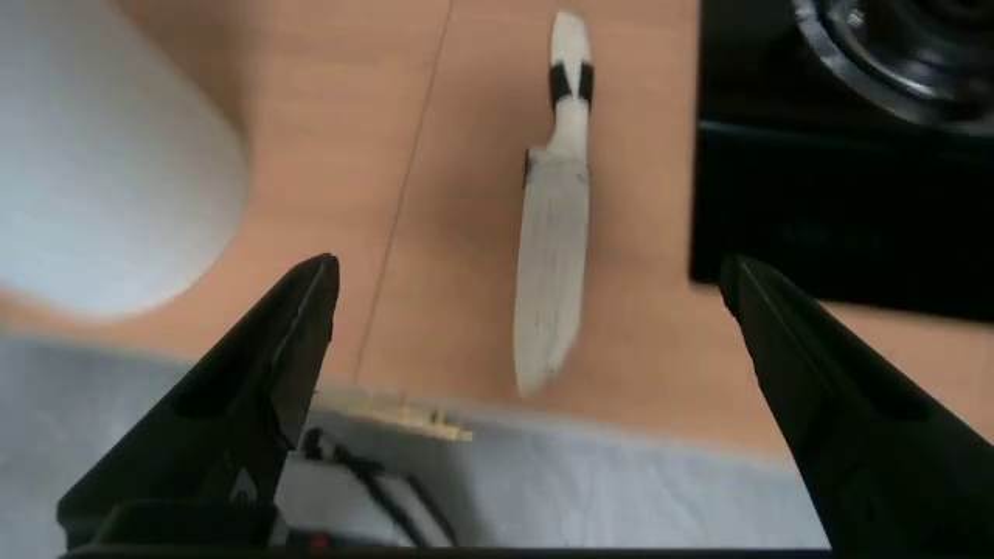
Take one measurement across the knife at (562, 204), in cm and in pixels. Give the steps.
Real size ≈ 4.1 cm
Opposite edges: (525, 201), (587, 206)
Size in the image = √((587 - 525)² + (206 - 201)²) = 62 px
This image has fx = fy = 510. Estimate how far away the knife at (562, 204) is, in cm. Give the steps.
Depth = focal length × real size / size in the image = 510 × 4.1 / 62 = 33.7 cm
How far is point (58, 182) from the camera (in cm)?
22.9
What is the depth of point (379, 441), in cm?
104.8
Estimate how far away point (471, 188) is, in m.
0.35
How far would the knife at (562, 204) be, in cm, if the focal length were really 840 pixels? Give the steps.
Depth = focal length × real size / size in the image = 840 × 4.1 / 62 = 55.5 cm
